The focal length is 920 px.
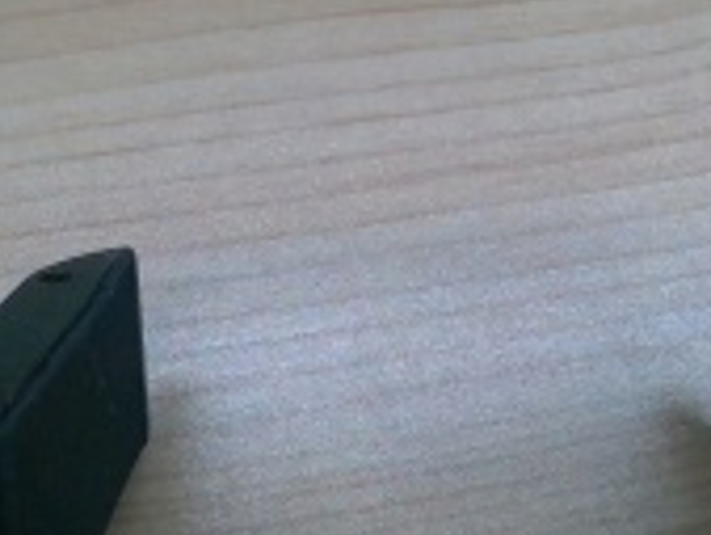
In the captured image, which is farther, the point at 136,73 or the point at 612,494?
the point at 136,73

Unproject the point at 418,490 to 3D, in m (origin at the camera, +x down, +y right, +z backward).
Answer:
(0.026, 0.007, -0.108)

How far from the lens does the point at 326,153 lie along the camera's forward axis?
130mm

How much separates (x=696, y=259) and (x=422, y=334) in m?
0.039

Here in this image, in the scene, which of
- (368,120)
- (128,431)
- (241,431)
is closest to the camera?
(128,431)

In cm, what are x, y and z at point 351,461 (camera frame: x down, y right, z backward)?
(2.3, 0.0, -10.9)

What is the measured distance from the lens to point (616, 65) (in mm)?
138

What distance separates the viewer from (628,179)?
0.128 meters

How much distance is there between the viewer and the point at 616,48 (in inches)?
5.47

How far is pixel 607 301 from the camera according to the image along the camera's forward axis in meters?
0.119

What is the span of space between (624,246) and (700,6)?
4.7 cm

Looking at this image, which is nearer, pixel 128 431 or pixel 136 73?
pixel 128 431

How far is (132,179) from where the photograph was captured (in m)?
0.128

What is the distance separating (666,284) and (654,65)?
0.037m

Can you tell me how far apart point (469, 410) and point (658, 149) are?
0.160 ft

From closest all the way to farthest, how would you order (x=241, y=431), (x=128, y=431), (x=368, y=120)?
1. (x=128, y=431)
2. (x=241, y=431)
3. (x=368, y=120)

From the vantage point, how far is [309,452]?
11.0 cm

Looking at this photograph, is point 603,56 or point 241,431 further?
point 603,56

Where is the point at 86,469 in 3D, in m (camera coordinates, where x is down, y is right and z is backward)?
(0.017, -0.023, -0.078)

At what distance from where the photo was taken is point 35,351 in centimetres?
7.2

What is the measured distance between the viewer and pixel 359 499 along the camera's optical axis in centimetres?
10.7

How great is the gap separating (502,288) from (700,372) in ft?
0.088
